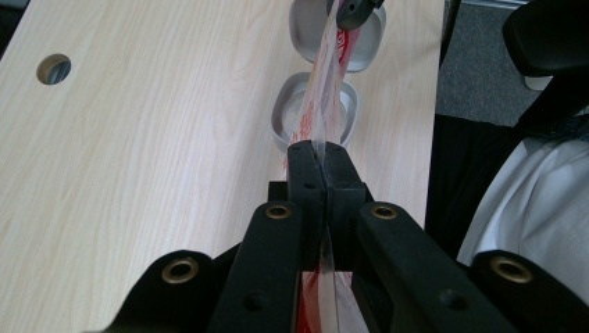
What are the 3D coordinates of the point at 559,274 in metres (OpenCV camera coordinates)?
(0.260, 0.105, 0.294)

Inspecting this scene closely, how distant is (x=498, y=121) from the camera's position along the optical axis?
3.291ft

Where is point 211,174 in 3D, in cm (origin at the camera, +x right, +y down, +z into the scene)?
(-10.0, 0.9, 36.5)

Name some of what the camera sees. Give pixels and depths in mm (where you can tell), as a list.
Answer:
- lid [368, 47]: 248 mm
- bag [321, 104]
- container [281, 104]: 274 mm

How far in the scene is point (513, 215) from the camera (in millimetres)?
355

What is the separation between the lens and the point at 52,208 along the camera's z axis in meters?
0.364

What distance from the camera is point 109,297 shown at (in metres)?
0.334

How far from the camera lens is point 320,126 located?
0.133 metres

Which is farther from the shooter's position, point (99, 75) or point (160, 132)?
point (99, 75)

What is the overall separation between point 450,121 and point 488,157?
0.080m

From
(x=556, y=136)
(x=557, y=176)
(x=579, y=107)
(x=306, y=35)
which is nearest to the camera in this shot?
(x=306, y=35)

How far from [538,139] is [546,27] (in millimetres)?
160

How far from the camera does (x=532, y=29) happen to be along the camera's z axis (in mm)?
329

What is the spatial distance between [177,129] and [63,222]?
0.569 feet

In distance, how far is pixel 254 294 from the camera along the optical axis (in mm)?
53

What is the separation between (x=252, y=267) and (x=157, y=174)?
0.348m

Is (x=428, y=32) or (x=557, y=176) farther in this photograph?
(x=428, y=32)

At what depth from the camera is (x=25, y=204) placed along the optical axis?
1.203 feet
